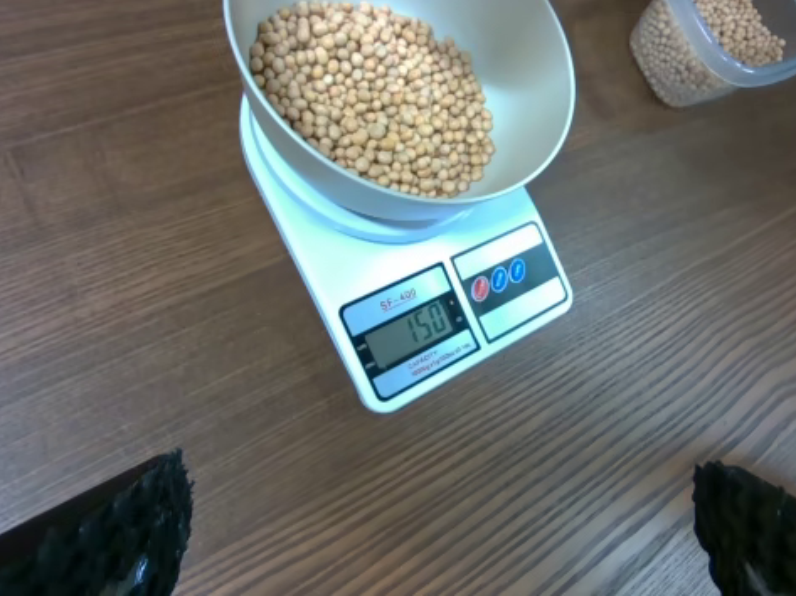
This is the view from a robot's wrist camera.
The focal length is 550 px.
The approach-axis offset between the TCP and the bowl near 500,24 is 270 millimeters.
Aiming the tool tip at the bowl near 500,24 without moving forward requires 25 millimeters to the right and 74 millimeters up.
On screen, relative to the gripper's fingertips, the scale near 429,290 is higher.
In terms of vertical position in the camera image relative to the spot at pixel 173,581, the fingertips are further up.
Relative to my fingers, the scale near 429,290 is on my left.
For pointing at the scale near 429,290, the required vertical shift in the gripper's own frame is down.
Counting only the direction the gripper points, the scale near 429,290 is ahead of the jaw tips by 206 millimeters.
